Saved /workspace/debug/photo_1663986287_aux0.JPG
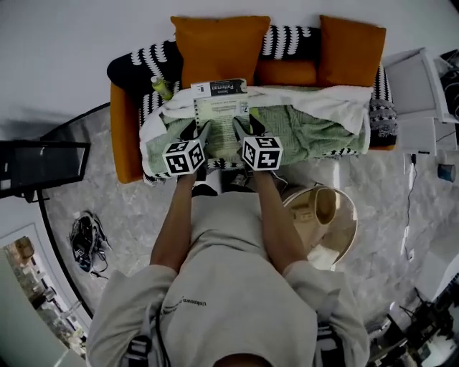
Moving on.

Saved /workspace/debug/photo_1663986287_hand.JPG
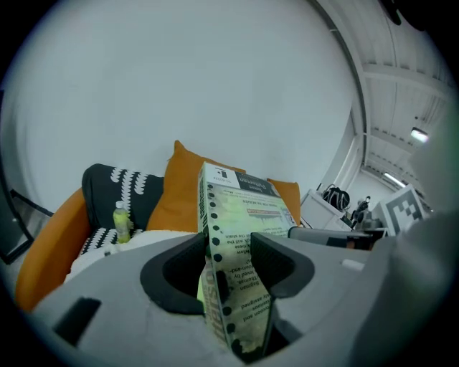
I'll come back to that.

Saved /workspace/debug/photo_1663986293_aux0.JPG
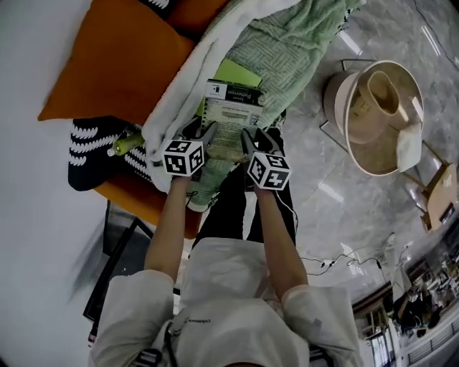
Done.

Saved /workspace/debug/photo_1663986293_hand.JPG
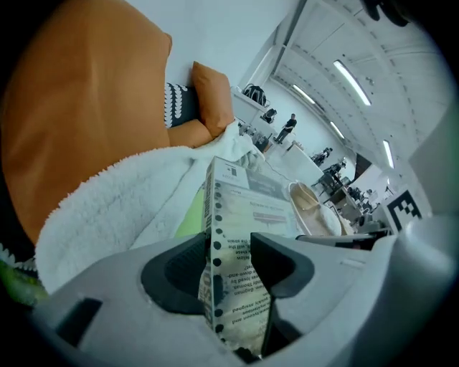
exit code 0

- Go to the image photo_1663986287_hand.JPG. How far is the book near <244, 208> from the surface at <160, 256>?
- Roughly 0.104 m.
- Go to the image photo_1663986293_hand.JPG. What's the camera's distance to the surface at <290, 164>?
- Roughly 3.366 m from the viewpoint.
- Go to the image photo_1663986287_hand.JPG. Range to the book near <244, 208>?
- Somewhere near 0.137 m.
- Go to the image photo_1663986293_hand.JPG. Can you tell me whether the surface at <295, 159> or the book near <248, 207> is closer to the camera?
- The book near <248, 207> is nearer.
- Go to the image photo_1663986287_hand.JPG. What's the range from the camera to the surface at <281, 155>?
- The depth is 0.735 m.
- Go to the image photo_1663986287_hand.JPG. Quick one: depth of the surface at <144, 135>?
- 0.383 m.
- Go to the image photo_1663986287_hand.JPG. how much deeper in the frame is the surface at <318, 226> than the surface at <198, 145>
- The surface at <318, 226> is farther by 0.534 m.
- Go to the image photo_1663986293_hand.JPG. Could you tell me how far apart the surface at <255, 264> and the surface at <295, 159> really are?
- Close to 3.910 m.
